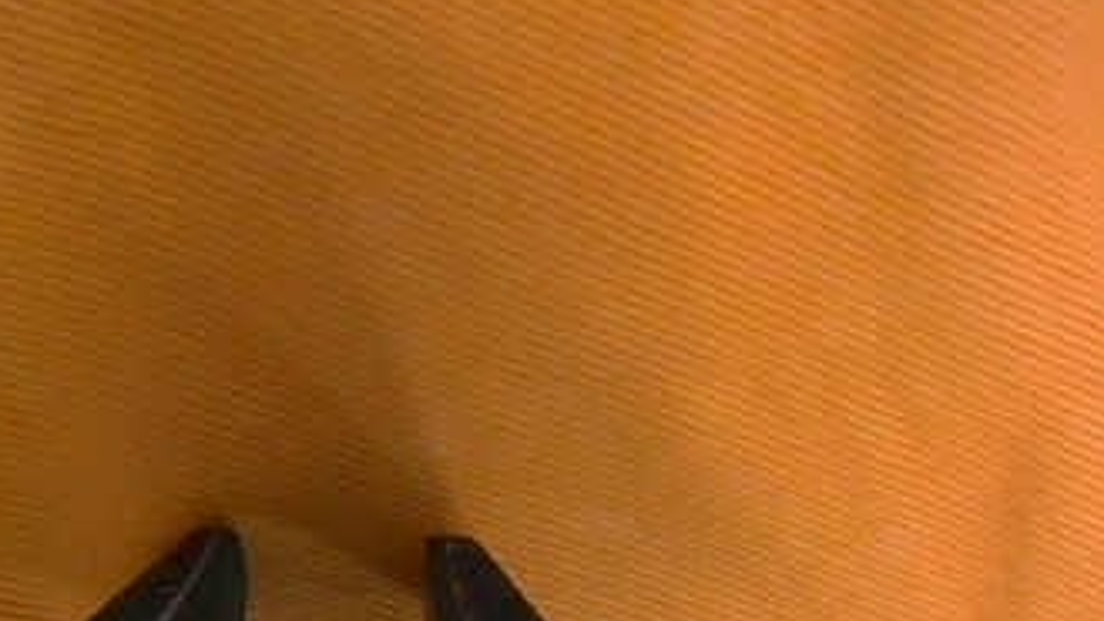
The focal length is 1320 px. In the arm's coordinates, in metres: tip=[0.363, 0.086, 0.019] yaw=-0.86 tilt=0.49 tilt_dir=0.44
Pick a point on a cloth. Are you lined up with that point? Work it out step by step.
Cloth: at (753, 102)
Spot straight below the gripper: (328, 539)
Error right in the image ≈ 0.045 m
Error up in the image ≈ 0.049 m
Image right, in the arm's axes = (cos(yaw), sin(yaw)) = (cos(-0.86), sin(-0.86)) = (0.652, -0.758)
Image up, in the arm's axes = (-sin(yaw), cos(yaw)) = (0.758, 0.652)
Move = error right · image right + error up · image up = 0.045 · (0.652, -0.758) + 0.049 · (0.758, 0.652) = (0.066, -0.002) m
Target = tip + move = (0.363, 0.086) + (0.066, -0.002) = (0.429, 0.084) m
Distance to move = √(0.066² + (-0.002)²) = 0.066 m
Lined up (within 0.02 m)? 0.066 ≥ 0.02, so no
